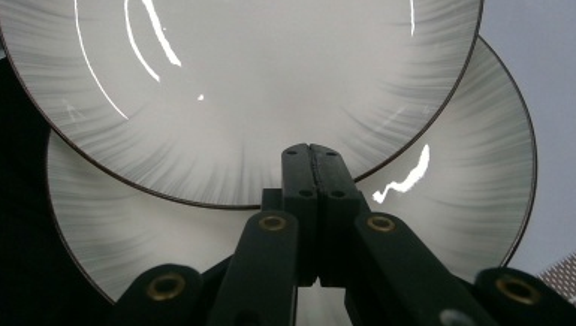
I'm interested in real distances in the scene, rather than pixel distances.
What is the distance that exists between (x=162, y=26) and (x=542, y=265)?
203 millimetres

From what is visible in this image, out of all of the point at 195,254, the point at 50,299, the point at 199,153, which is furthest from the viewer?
the point at 50,299

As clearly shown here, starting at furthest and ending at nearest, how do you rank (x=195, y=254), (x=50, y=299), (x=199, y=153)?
(x=50, y=299), (x=199, y=153), (x=195, y=254)

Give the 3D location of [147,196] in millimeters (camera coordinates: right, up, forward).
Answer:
(-59, -14, 136)

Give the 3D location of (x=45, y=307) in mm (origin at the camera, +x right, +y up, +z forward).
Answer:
(-135, -81, 178)

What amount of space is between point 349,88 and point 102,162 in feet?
0.37

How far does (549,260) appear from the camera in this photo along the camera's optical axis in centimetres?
13.8

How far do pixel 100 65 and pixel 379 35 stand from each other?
0.13m

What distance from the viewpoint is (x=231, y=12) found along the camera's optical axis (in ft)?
0.55

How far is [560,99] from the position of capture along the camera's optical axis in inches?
7.01

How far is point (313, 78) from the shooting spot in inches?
6.44

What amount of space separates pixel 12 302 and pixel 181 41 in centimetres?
17.2

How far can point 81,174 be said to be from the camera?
0.418 ft

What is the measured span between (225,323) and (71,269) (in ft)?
0.61

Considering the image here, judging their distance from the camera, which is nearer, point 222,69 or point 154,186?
point 154,186

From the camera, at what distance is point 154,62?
0.16m

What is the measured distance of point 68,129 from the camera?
125mm

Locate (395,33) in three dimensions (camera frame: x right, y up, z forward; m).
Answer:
(0.050, 0.061, 0.153)

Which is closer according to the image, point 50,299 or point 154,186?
point 154,186

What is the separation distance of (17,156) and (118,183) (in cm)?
14.6

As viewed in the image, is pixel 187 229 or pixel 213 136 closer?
pixel 187 229

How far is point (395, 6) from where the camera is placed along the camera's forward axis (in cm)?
15.4

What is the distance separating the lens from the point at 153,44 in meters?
0.16
